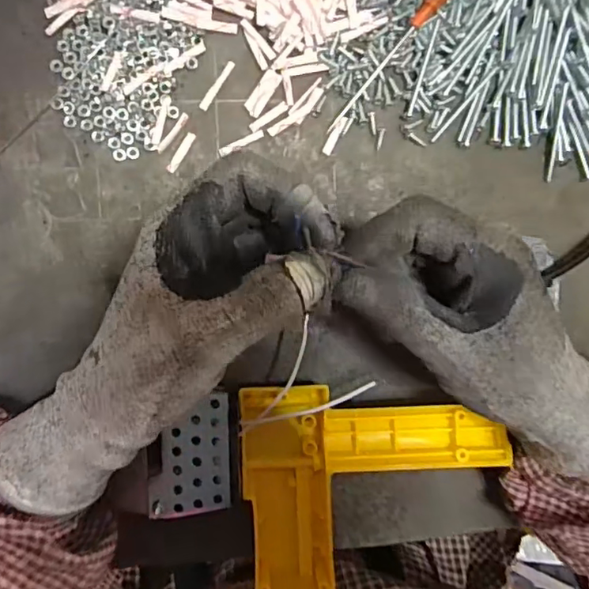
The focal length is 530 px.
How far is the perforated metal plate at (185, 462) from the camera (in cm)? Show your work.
Edge pixels: (211, 393), (214, 511)
Real size ~ 6.2 cm
Apparent size = sqrt((214 - 211)**2 + (511 - 393)**2) = 118 px
Distance from the camera = focal length * real size / apparent size = 530 * 6.2 / 118 = 27.8 cm
